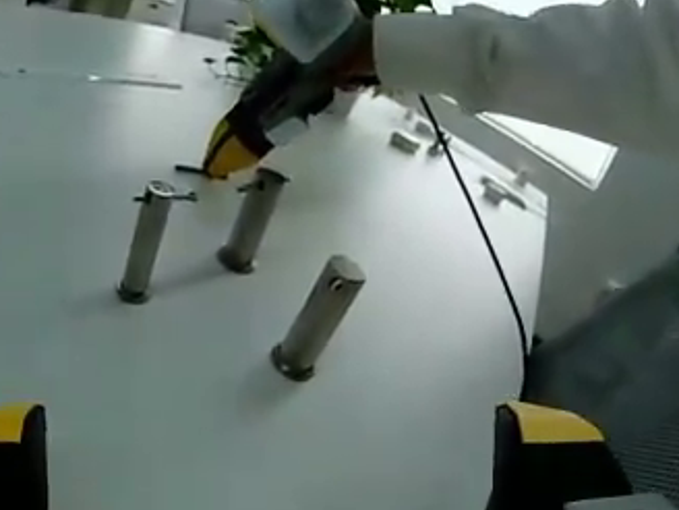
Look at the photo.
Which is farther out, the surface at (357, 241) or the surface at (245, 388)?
The surface at (357, 241)
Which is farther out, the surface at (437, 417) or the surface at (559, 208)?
The surface at (559, 208)
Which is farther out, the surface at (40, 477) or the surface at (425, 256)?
The surface at (425, 256)
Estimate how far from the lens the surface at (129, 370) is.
Approx. 16.9 cm
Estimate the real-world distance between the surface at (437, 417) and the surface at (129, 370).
Approx. 17.4 cm
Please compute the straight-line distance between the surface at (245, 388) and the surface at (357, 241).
Approx. 22.6 cm
